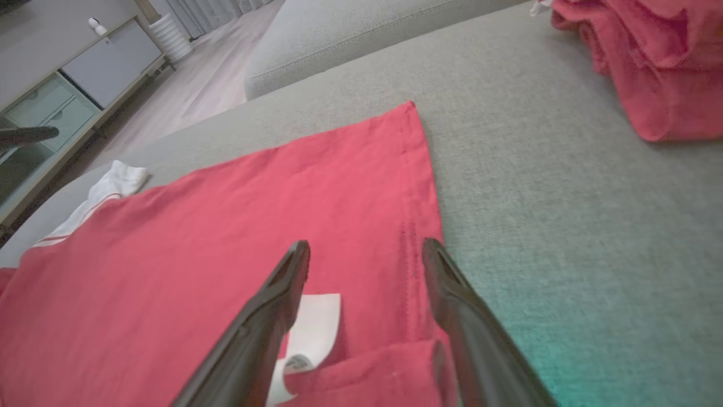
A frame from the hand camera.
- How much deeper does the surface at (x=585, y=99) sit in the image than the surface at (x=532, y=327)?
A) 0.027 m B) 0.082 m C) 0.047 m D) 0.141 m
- C)
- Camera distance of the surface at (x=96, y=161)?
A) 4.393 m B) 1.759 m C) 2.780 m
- B)
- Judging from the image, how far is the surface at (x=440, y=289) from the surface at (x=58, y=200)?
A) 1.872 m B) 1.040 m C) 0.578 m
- C)
